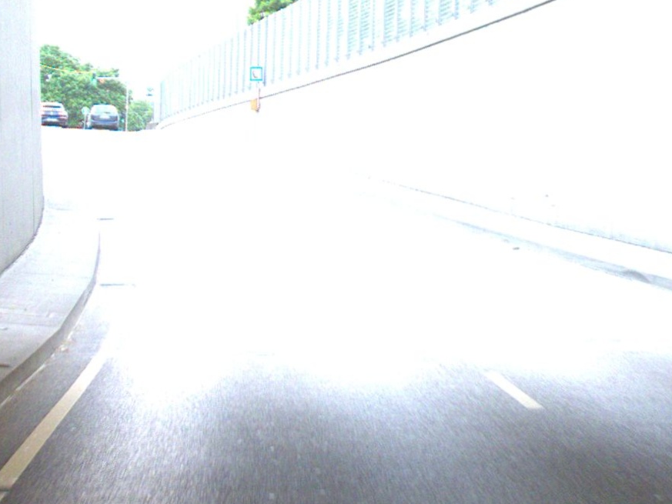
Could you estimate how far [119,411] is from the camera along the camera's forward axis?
56.9ft

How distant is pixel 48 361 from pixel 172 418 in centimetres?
319

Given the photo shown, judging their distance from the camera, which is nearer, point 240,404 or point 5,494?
point 5,494

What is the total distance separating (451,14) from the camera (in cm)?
6787

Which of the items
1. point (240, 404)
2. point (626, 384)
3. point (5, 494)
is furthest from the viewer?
point (626, 384)

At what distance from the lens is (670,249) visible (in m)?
39.7

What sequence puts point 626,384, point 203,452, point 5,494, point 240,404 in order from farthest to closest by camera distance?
point 626,384 → point 240,404 → point 203,452 → point 5,494

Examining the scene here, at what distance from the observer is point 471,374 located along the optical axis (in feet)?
66.1

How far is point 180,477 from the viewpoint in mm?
13591

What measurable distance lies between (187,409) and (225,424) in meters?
1.12

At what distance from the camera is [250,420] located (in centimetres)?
1680

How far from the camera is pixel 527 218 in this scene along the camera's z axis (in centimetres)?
5203

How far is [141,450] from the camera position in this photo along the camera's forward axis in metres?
14.9

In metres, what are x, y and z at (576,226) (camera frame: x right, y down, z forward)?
(4.43, -0.47, 48.46)

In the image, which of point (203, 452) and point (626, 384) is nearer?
point (203, 452)

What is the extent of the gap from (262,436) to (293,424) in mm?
876

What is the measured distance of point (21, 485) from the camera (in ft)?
43.4

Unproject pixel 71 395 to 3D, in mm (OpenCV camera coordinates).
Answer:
(-1852, 1001, 18504)

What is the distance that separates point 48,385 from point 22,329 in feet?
13.3

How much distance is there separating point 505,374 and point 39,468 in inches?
267

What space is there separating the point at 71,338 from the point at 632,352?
15.8ft

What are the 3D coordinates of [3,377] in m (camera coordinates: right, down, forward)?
(-2.26, 0.85, 17.94)
